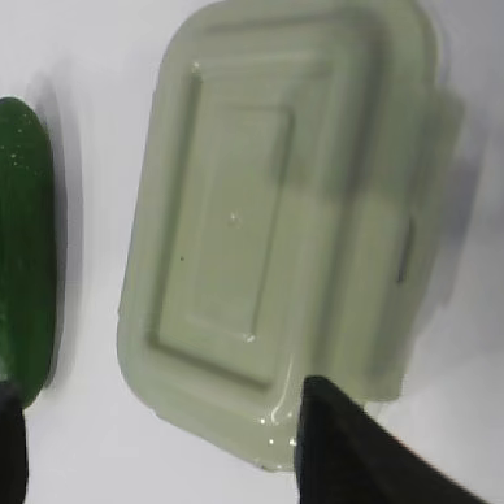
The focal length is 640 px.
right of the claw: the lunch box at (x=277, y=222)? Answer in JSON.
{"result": true}
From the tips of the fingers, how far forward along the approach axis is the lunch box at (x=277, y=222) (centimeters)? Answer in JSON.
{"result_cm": 7.6}
